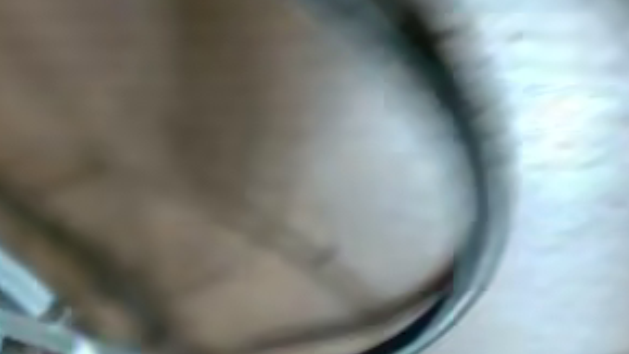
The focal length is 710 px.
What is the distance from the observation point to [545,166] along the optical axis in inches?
3.26

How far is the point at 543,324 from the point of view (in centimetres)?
10.6

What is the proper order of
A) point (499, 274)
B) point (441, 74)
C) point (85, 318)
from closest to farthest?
point (441, 74)
point (499, 274)
point (85, 318)

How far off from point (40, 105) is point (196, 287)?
4.3 cm

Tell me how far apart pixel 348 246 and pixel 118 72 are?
0.04 m

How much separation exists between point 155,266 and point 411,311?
46 millimetres

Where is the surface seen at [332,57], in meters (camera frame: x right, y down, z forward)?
(0.002, -0.014, 0.081)

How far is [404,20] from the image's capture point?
0.07 meters

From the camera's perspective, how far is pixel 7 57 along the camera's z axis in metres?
0.10

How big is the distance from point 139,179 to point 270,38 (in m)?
0.04

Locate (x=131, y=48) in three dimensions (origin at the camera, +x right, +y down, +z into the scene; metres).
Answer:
(-0.022, -0.016, 0.090)

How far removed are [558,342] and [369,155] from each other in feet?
0.15

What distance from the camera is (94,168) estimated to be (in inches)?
4.37

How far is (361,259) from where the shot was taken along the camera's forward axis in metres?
0.11

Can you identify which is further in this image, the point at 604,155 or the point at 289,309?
the point at 289,309

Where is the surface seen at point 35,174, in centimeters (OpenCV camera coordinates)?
(-4.4, 0.0, 11.6)

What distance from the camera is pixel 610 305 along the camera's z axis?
0.10 m

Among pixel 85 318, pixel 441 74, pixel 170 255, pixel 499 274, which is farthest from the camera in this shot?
pixel 85 318

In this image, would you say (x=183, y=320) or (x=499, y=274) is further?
(x=183, y=320)

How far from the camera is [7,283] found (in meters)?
0.14

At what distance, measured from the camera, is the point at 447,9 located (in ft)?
0.23

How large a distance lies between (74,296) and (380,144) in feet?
0.27

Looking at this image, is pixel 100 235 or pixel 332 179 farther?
pixel 100 235
